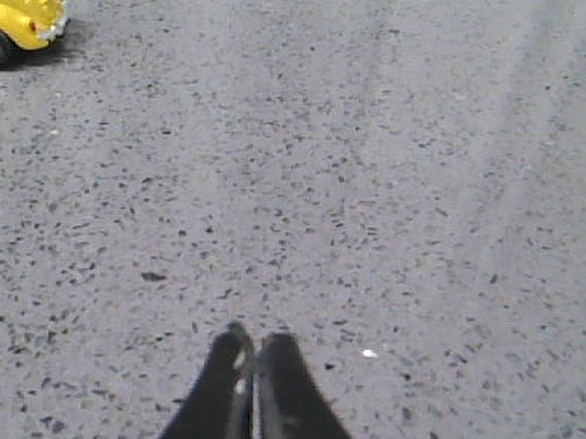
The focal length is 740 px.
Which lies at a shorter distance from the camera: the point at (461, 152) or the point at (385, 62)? It's the point at (461, 152).
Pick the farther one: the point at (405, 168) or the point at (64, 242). The point at (405, 168) lies farther out.
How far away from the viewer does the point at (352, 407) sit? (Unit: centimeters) Its depth is about 17 centimeters.
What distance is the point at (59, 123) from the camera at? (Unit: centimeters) I'd say 23 centimeters.
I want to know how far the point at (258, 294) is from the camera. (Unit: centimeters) The point at (258, 294) sits about 19 centimeters away.
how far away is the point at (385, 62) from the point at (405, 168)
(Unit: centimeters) I'd say 7 centimeters.
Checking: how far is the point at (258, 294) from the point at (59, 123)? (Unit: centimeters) Roughly 10 centimeters.
